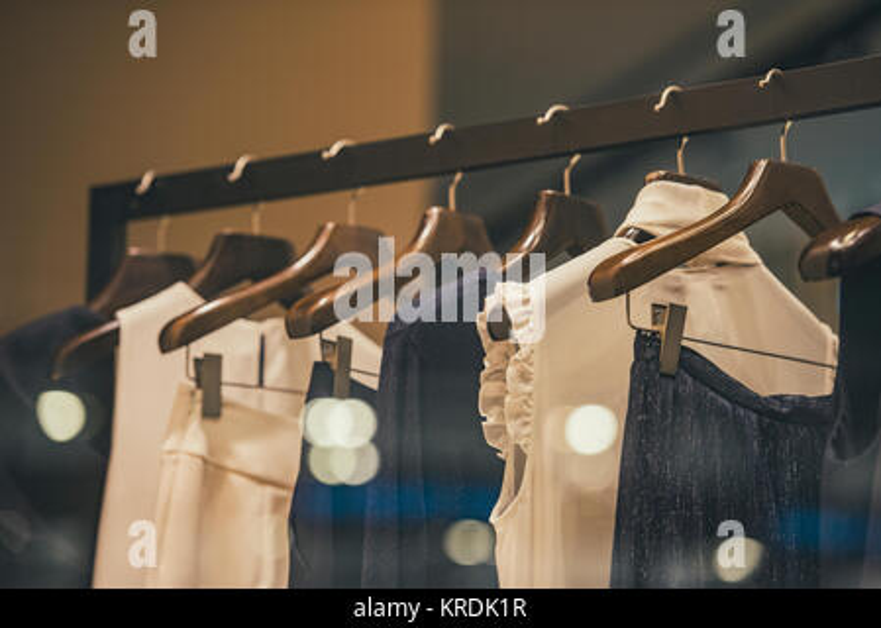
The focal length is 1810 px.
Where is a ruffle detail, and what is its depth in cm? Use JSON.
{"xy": [493, 383], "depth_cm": 251.0}
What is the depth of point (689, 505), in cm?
241.4
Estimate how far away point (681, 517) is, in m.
2.401
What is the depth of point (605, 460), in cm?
249.2
